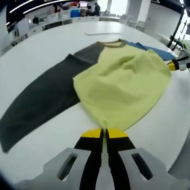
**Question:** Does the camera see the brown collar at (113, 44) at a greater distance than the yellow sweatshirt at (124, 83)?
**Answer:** Yes.

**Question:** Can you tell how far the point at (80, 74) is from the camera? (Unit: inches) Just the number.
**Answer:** 6.4

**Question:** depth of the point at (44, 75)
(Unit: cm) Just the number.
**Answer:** 18.2

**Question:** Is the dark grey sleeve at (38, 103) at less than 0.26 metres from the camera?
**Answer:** Yes.

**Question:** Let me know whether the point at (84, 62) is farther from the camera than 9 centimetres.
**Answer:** Yes.

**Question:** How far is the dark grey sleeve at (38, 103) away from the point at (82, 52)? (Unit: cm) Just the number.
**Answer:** 19.4

